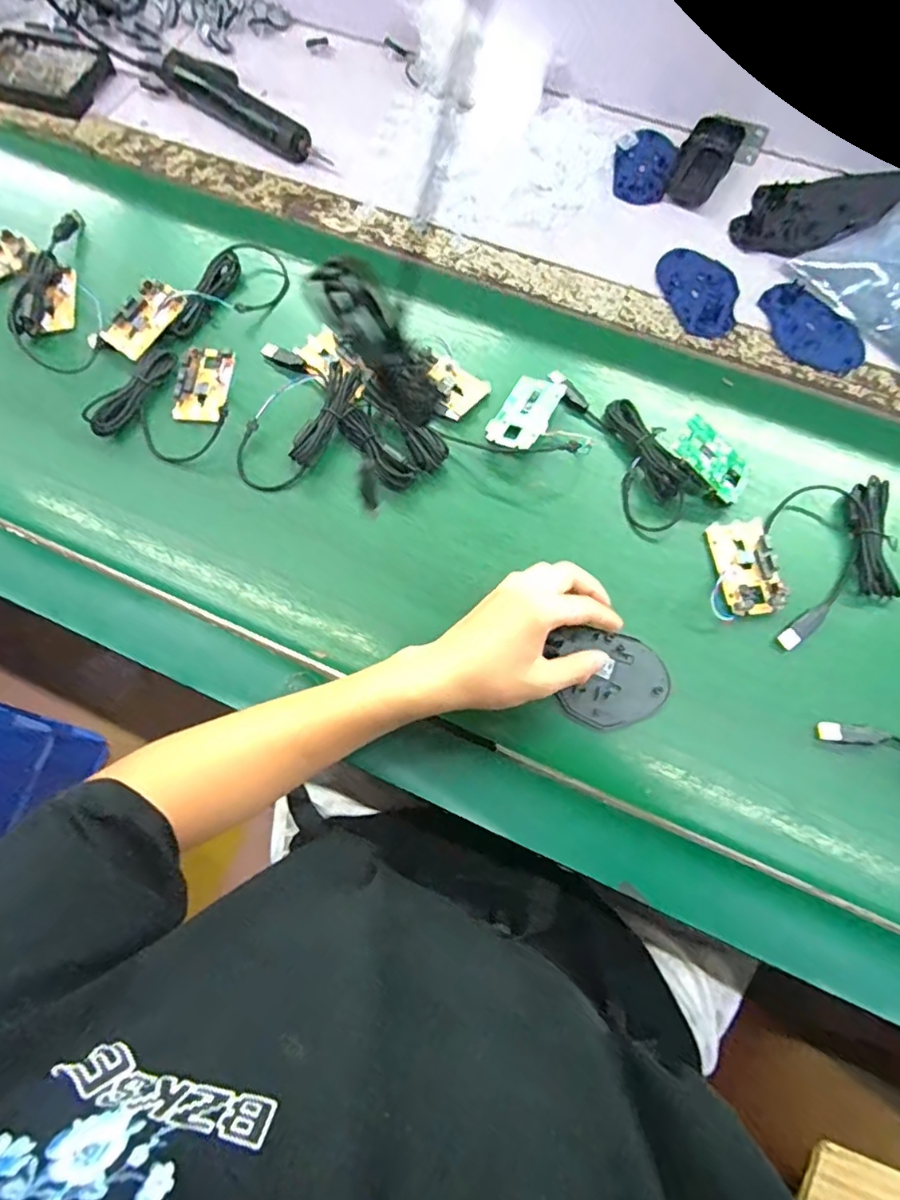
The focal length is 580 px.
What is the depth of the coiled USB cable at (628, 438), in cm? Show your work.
Edges: (558, 371), (650, 538)
Real size: about 16.5 cm
Size in the image = sqrt((650 - 558)^2 + (538 - 371)^2) = 191 px
Depth = focal length * real size / size in the image = 580 * 16.5 / 191 = 50.1 cm
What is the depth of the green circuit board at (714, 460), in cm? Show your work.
Edges: (682, 429), (741, 493)
Real size: about 7.2 cm
Size in the image = sqrt((741 - 682)^2 + (493 - 429)^2) = 87 px
Depth = focal length * real size / size in the image = 580 * 7.2 / 87 = 48.0 cm
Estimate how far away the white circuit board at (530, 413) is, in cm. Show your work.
Edges: (551, 379), (502, 447)
Real size: about 7.3 cm
Size in the image = sqrt((551 - 502)^2 + (447 - 379)^2) = 84 px
Depth = focal length * real size / size in the image = 580 * 7.3 / 84 = 50.4 cm
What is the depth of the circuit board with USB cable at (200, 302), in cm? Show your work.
Edges: (88, 341), (284, 265)
Real size: about 20.2 cm
Size in the image = sqrt((284 - 88)^2 + (341 - 265)^2) = 210 px
Depth = focal length * real size / size in the image = 580 * 20.2 / 210 = 55.8 cm
